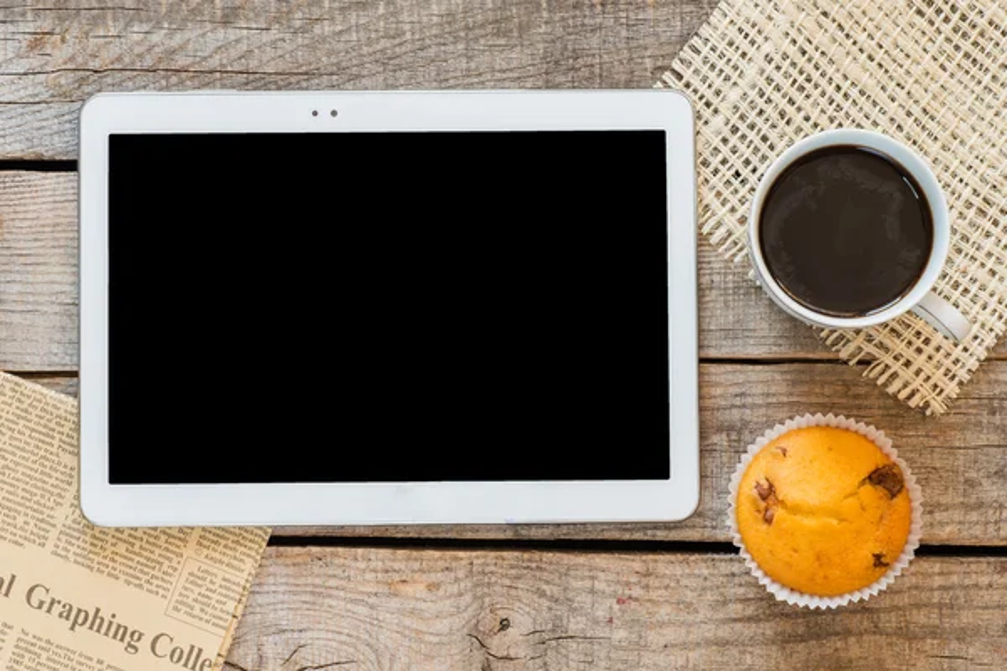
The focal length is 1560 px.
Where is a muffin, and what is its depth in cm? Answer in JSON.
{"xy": [824, 509], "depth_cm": 60.1}
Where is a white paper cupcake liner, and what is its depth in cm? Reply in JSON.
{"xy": [895, 566], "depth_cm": 63.3}
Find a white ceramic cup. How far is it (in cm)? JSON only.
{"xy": [937, 250], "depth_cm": 59.2}
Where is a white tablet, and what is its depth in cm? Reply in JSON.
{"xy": [388, 307], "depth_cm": 62.0}
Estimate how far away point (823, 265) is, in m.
0.60
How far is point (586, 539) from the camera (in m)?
0.65
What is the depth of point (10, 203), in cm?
65.1
